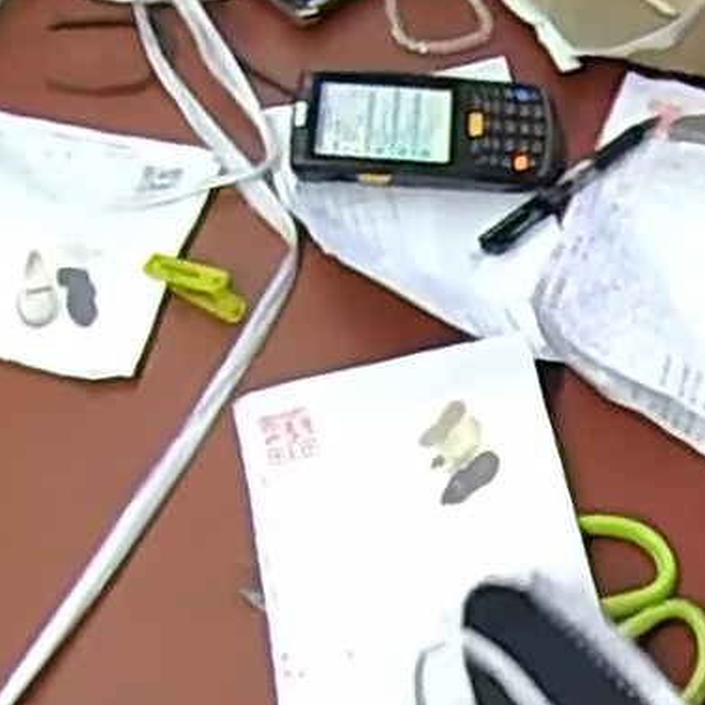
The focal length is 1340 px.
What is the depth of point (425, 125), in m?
0.753
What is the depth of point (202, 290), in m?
0.694
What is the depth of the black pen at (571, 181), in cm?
74.6
